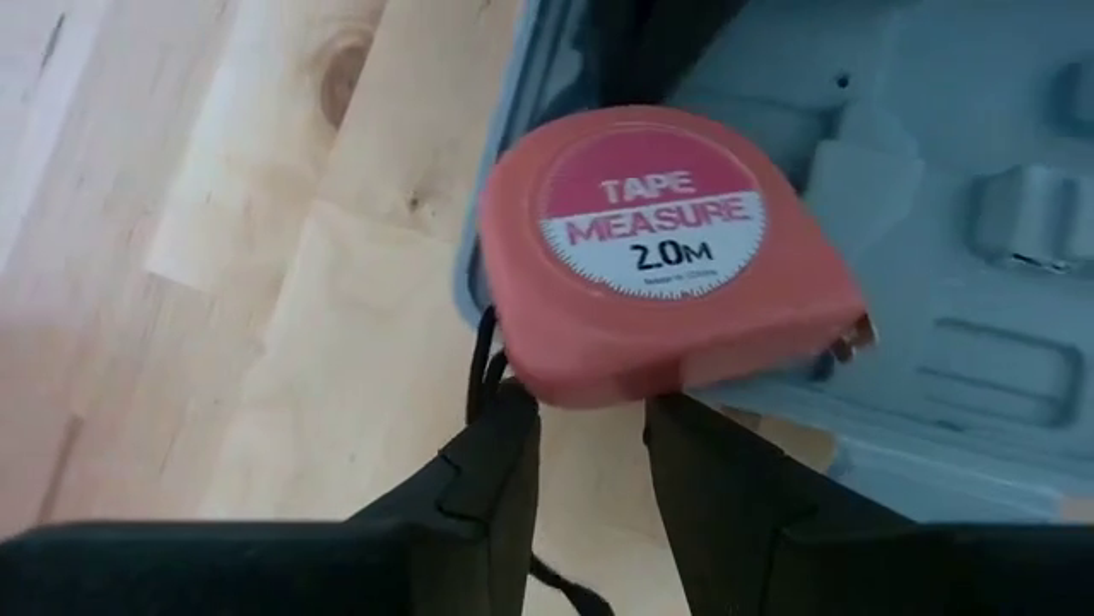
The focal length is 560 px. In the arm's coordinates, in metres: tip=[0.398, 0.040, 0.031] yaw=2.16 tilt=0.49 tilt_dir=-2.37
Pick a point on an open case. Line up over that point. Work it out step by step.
Open case: at (958, 257)
Going straight down, the gripper lands at: (603, 409)
Error right in the picture ≈ 0.078 m
Error up in the picture ≈ 0.032 m
Picture right, in the arm's axes = (cos(yaw), sin(yaw)) = (cos(2.16), sin(2.16)) = (-0.556, 0.831)
Picture up, in the arm's axes = (-sin(yaw), cos(yaw)) = (-0.831, -0.556)
Move = error right × picture right + error up × picture up = 0.078 × (-0.556, 0.831) + 0.032 × (-0.831, -0.556) = (-0.070, 0.047) m
Goal = tip + move = (0.398, 0.040) + (-0.070, 0.047) = (0.328, 0.087) m
Length of the move = √((-0.070)² + 0.047²) = 0.084 m
Lined up already (within 0.02 m)? 0.084 ≥ 0.02, so no
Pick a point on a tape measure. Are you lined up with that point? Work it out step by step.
Tape measure: at (667, 257)
Going straight down, the gripper lands at: (603, 409)
Error right in the picture ≈ 0.010 m
Error up in the picture ≈ 0.024 m
Picture right, in the arm's axes = (cos(yaw), sin(yaw)) = (cos(2.16), sin(2.16)) = (-0.556, 0.831)
Picture up, in the arm's axes = (-sin(yaw), cos(yaw)) = (-0.831, -0.556)
Move = error right × picture right + error up × picture up = 0.010 × (-0.556, 0.831) + 0.024 × (-0.831, -0.556) = (-0.026, -0.005) m
Goal = tip + move = (0.398, 0.040) + (-0.026, -0.005) = (0.372, 0.035) m
Length of the move = √((-0.026)² + (-0.005)²) = 0.026 m
Lined up (within 0.02 m)? 0.026 ≥ 0.02, so no
